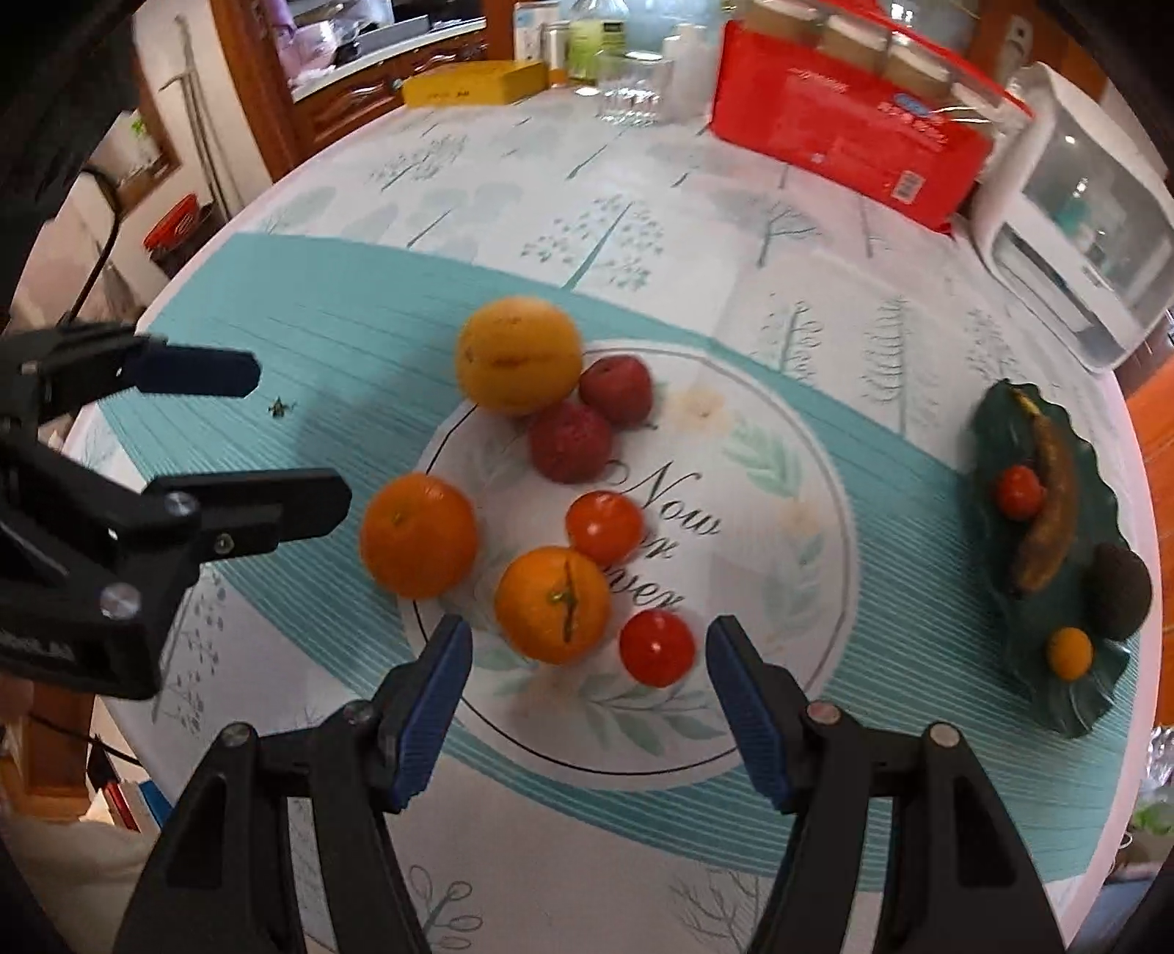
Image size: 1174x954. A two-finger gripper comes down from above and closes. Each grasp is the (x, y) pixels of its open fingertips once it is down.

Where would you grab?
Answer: [[545, 701], [569, 527]]

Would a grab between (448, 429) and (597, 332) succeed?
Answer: Yes

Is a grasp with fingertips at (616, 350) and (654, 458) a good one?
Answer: Yes

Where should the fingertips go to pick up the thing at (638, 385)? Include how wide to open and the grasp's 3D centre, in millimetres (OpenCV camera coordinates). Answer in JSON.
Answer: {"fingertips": [[488, 441], [596, 335]], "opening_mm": 71, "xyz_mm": [-18, -51, 182]}

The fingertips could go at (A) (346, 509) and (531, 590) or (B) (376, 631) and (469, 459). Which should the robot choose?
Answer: B

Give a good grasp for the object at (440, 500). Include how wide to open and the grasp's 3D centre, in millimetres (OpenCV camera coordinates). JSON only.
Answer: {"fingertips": [[376, 610], [484, 485]], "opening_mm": 67, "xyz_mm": [-63, 17, 168]}

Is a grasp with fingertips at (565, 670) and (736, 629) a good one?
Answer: No

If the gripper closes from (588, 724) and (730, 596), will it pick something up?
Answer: Yes

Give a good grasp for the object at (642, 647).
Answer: [[605, 715], [703, 589]]

